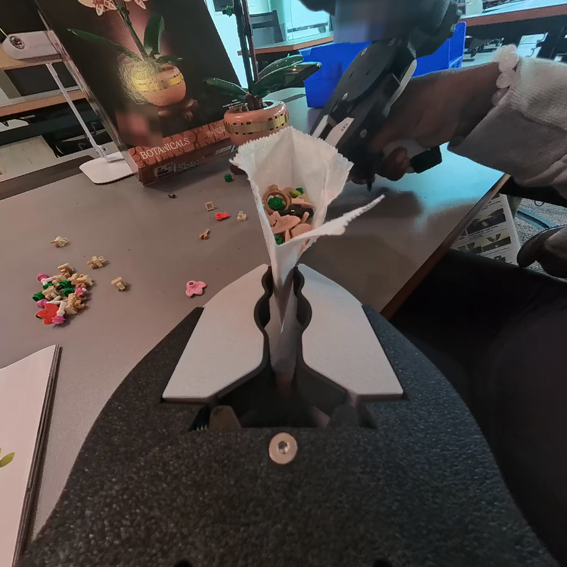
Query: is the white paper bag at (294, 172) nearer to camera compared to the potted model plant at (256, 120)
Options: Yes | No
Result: Yes
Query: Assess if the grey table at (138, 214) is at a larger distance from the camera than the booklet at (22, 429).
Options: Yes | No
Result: Yes
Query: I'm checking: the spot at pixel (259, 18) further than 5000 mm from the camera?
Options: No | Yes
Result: No
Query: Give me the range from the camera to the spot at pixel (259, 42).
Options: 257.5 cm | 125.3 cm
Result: 257.5 cm
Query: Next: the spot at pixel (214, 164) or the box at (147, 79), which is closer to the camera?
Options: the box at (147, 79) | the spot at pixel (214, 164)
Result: the box at (147, 79)
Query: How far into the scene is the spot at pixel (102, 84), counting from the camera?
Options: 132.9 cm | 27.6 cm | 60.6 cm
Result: 27.6 cm
